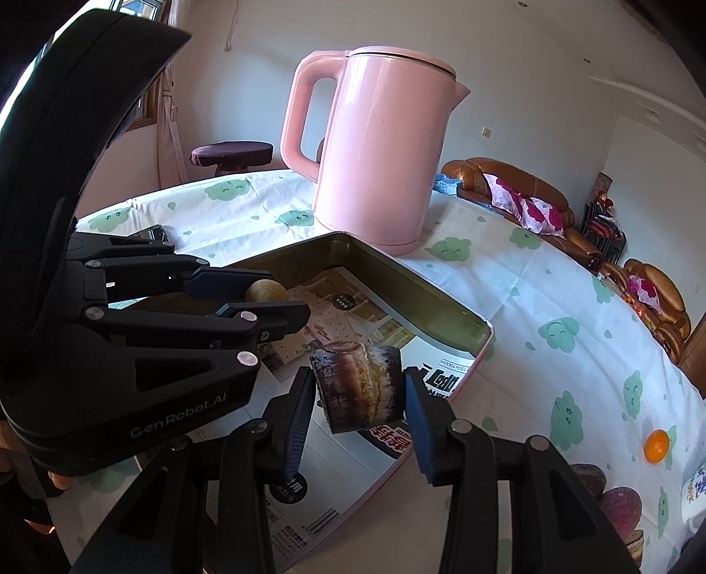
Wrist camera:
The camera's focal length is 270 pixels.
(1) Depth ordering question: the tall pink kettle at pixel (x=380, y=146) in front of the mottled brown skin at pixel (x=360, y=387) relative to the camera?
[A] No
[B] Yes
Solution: A
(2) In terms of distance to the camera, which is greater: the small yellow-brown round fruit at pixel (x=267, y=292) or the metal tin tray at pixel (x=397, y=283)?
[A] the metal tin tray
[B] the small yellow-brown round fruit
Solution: A
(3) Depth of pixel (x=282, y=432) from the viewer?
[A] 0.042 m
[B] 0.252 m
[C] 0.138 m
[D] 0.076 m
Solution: D
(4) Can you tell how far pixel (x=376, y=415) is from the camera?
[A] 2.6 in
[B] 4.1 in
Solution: B
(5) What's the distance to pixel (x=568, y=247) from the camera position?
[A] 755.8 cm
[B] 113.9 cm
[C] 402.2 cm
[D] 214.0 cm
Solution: D
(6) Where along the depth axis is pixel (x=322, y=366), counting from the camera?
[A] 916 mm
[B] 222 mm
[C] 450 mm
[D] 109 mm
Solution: D
